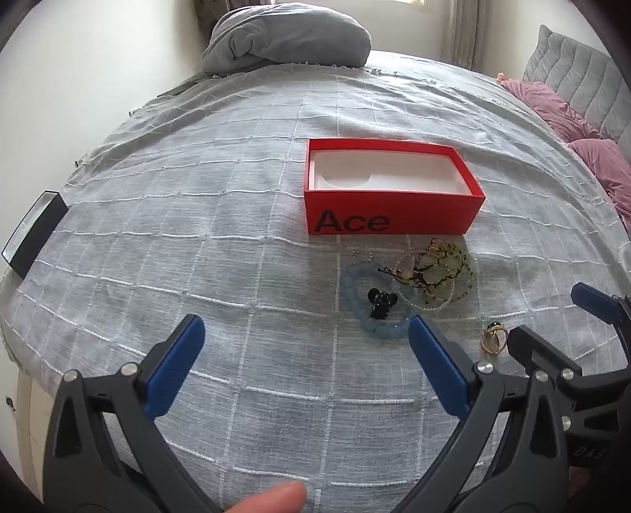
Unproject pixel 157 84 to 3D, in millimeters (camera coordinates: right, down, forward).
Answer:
(-1054, -1173, 1194)

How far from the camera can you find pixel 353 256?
0.225 m

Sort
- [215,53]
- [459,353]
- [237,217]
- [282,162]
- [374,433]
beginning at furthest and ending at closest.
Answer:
[215,53]
[282,162]
[237,217]
[374,433]
[459,353]

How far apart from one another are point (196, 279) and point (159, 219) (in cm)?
11.9

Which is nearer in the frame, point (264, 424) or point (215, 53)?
point (264, 424)

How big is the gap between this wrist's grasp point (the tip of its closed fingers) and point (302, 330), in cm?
6.5

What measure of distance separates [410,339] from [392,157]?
208mm

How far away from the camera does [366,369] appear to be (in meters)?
0.164

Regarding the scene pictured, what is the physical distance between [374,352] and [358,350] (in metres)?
0.013

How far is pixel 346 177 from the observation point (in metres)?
0.229

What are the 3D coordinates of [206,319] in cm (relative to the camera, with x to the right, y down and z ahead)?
(-8.7, 6.3, 19.6)

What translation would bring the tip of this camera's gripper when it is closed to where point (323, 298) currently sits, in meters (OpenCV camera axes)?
(0.015, 0.007, 0.073)

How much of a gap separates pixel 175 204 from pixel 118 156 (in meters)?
0.298

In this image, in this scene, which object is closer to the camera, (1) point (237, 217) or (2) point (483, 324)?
(2) point (483, 324)

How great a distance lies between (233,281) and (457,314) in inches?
8.23

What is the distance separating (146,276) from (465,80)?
4.374ft

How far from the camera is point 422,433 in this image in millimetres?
127

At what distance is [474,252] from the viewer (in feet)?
0.701

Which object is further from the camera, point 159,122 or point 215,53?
point 215,53

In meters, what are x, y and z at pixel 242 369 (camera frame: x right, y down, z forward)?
(-0.050, 0.095, 0.170)

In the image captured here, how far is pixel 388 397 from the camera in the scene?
148mm

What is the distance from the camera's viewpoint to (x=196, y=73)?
762 millimetres

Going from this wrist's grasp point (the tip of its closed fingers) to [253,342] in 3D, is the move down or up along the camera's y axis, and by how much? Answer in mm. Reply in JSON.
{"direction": "down", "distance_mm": 41}

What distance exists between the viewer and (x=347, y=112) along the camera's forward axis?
1.344ft

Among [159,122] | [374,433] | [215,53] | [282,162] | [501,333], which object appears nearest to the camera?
[374,433]

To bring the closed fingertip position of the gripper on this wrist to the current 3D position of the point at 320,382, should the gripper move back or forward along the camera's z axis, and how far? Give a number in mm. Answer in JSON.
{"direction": "forward", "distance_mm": 32}

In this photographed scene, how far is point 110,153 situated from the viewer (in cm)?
38.5
